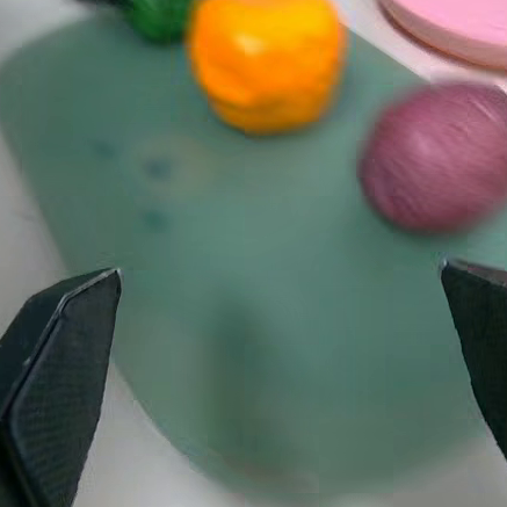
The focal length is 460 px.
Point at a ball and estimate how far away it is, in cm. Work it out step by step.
Pixel: (444, 159)
Edge pixels: (444, 82), (444, 231)
Apparent size = 231 - 82 = 149 px
Physical size ≈ 5.7 cm
Distance = focal length · physical size / apparent size = 460 · 5.7 / 149 = 17.6 cm
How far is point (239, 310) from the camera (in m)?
0.171
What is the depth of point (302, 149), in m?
0.224
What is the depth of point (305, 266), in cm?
18.2
